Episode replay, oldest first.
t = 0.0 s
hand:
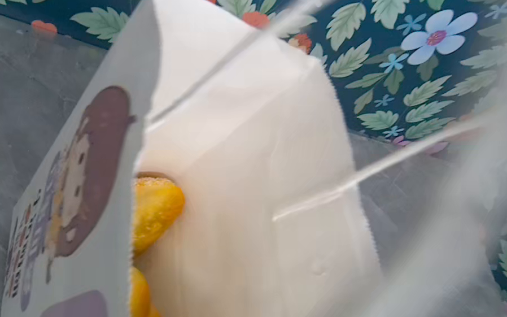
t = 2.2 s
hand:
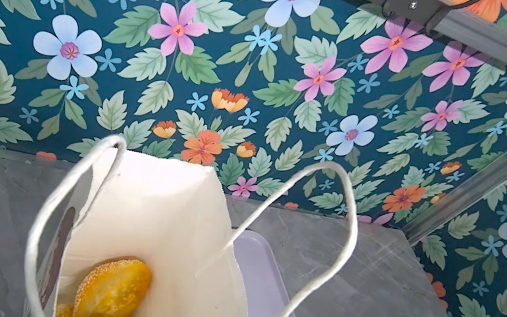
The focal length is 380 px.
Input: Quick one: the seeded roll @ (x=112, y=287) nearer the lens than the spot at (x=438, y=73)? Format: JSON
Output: {"answer": true}
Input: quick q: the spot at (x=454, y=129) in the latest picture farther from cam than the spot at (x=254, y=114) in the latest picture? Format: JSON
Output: {"answer": true}
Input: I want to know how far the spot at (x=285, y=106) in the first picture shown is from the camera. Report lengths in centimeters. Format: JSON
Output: {"answer_cm": 20.6}
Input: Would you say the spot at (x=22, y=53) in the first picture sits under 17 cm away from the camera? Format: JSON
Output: {"answer": false}
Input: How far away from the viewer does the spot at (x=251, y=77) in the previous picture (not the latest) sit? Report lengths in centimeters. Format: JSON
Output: {"answer_cm": 19.8}
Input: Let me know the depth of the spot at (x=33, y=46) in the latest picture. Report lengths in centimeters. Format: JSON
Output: {"answer_cm": 46.0}
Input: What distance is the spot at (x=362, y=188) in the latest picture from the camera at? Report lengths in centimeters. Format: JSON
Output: {"answer_cm": 86.4}
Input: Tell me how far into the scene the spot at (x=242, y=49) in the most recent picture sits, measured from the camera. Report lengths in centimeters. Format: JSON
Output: {"answer_cm": 56.0}
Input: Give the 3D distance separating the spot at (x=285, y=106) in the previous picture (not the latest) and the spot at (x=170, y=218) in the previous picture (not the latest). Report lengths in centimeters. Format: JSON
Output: {"answer_cm": 9.5}
